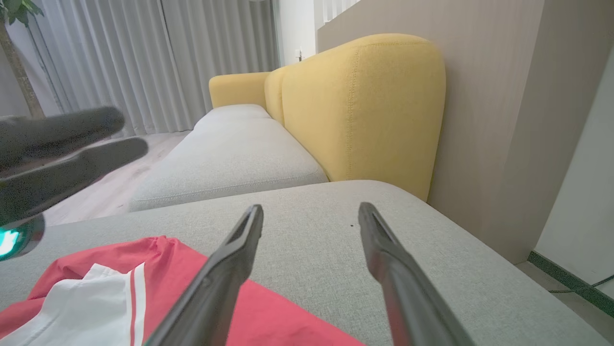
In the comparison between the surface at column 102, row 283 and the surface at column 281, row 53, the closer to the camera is the surface at column 102, row 283.
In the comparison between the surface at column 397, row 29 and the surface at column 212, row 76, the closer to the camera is the surface at column 397, row 29.
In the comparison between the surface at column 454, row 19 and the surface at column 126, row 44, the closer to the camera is the surface at column 454, row 19.
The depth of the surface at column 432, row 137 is six hundred fifty-four millimetres.
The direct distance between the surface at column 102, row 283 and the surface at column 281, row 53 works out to three thousand three hundred seventy millimetres.
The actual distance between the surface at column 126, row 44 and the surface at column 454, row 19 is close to three thousand six hundred seventy-six millimetres.
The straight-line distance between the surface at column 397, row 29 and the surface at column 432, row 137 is four hundred thirty-two millimetres.
